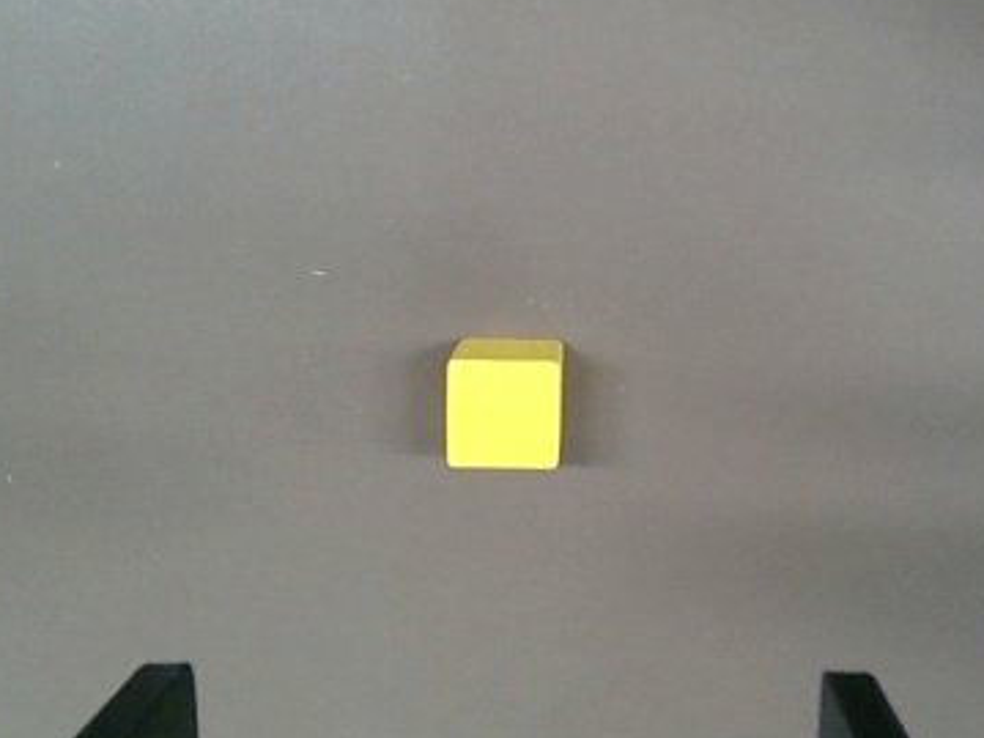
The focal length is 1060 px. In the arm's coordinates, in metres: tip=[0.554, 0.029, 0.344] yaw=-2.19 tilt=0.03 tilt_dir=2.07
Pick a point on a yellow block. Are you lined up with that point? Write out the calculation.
Yellow block: at (505, 382)
Spot straight below the gripper: (567, 332)
Error right in the picture ≈ -0.026 m
Error up in the picture ≈ -0.014 m
Picture right, in the arm's axes = (cos(yaw), sin(yaw)) = (cos(-2.19), sin(-2.19)) = (-0.580, -0.814)
Picture up, in the arm's axes = (-sin(yaw), cos(yaw)) = (0.814, -0.580)
Move = error right × picture right + error up × picture up = -0.026 × (-0.580, -0.814) + (-0.014) × (0.814, -0.580) = (0.004, 0.029) m
Target = tip + move = (0.554, 0.029) + (0.004, 0.029) = (0.558, 0.058) m
Distance to move = √(0.004² + 0.029²) = 0.029 m
Lined up (within 0.02 m)? 0.029 ≥ 0.02, so no
